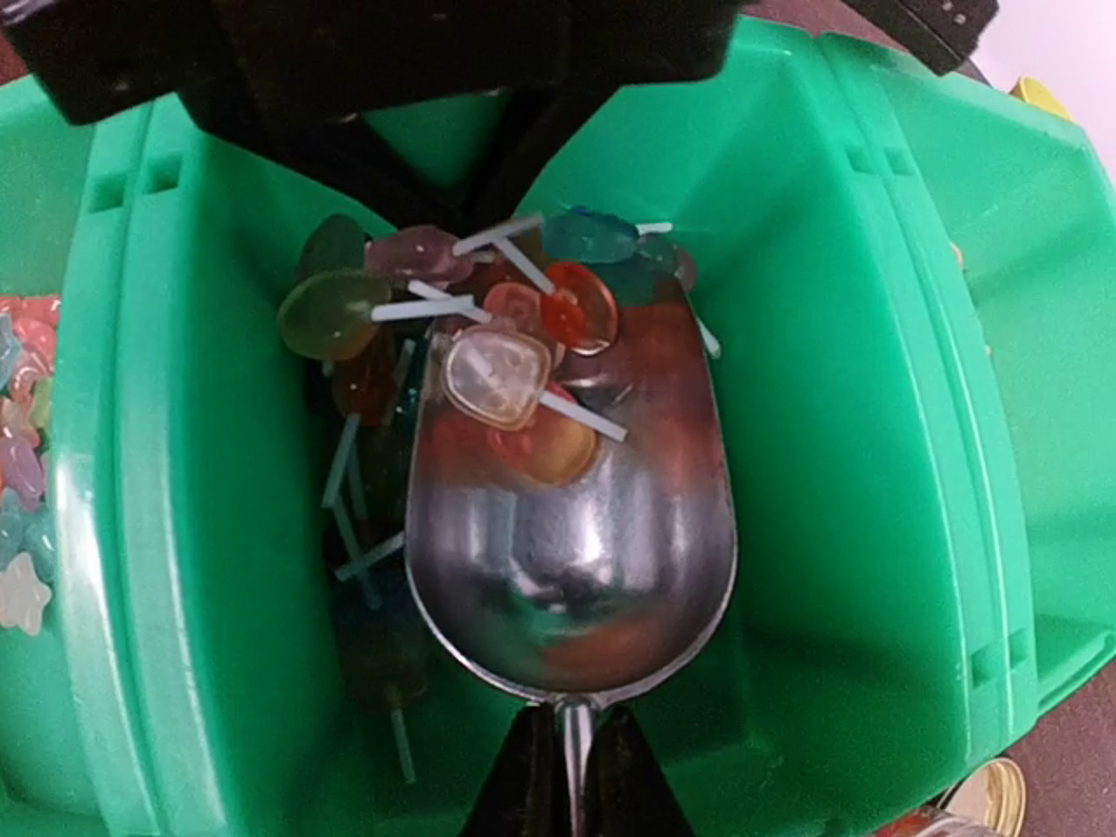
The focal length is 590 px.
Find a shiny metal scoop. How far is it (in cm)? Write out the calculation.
Pixel: (571, 593)
Endpoints: (411, 584), (735, 521)
Apparent span = √((735 - 411)² + (584 - 521)²) = 330 px
Actual span ≈ 5.8 cm
Depth = focal length × actual span / apparent span = 590 × 5.8 / 330 = 10.4 cm
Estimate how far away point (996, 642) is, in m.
0.08
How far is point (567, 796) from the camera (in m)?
0.07
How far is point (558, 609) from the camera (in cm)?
9.9
